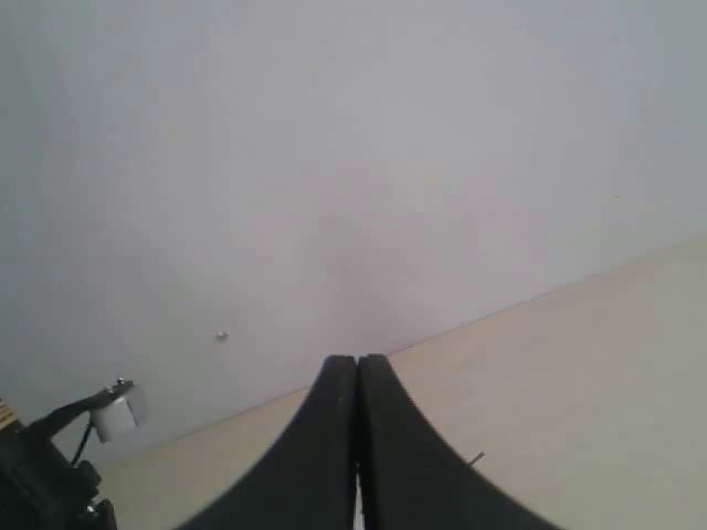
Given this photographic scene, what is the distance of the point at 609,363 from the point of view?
19.60 inches

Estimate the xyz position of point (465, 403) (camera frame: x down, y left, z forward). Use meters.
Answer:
(0.160, -0.114, 0.547)

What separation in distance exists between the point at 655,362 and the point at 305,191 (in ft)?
1.34

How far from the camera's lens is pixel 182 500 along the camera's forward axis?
2.151 ft

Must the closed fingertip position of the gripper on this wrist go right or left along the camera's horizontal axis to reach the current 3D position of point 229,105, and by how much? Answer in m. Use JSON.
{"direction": "left", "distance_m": 0.144}

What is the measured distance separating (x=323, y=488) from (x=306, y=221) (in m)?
0.62

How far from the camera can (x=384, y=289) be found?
706mm

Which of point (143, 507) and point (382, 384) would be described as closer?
point (382, 384)

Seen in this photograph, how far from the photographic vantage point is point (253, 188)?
67.0 cm

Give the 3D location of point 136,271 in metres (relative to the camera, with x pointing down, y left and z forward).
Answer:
(0.037, 0.286, 0.728)

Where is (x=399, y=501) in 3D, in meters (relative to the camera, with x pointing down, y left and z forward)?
(0.031, -0.006, 0.066)

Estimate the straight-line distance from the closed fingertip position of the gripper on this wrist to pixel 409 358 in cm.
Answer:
58.8

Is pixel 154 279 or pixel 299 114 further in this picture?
pixel 154 279

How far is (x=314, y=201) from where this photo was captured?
66.9 cm

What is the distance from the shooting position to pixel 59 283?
746mm

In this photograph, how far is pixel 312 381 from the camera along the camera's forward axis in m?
0.77

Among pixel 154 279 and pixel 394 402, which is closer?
pixel 394 402

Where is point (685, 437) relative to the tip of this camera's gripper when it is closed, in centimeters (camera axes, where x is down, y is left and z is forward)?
(10.3, -23.3, 26.6)

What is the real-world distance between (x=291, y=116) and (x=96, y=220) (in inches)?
11.52

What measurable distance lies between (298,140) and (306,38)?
0.372 feet

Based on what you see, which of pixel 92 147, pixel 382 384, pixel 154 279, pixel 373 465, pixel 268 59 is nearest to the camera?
pixel 373 465

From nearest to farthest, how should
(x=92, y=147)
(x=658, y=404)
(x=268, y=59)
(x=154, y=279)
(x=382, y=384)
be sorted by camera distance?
(x=382, y=384), (x=658, y=404), (x=268, y=59), (x=92, y=147), (x=154, y=279)

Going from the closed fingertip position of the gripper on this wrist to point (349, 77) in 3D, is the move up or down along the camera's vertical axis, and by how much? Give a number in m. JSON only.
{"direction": "up", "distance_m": 0.219}

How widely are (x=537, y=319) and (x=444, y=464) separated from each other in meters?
0.59

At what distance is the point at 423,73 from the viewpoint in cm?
60.2

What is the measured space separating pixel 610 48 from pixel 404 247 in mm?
312

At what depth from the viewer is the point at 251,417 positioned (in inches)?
30.37
